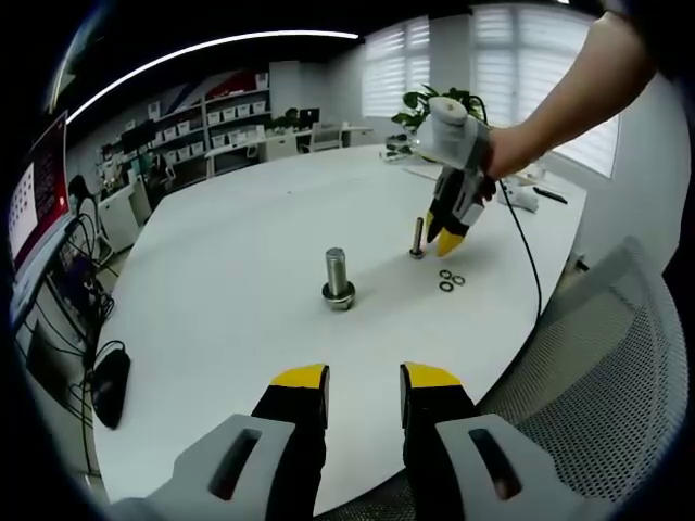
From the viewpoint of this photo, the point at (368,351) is 8.3in away.
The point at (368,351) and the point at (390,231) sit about 9.2in from each other.
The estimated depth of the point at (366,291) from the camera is 11.0in.
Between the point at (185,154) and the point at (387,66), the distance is 168.8in.
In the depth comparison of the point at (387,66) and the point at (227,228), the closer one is the point at (227,228).
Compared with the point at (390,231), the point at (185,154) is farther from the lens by 116.5in.
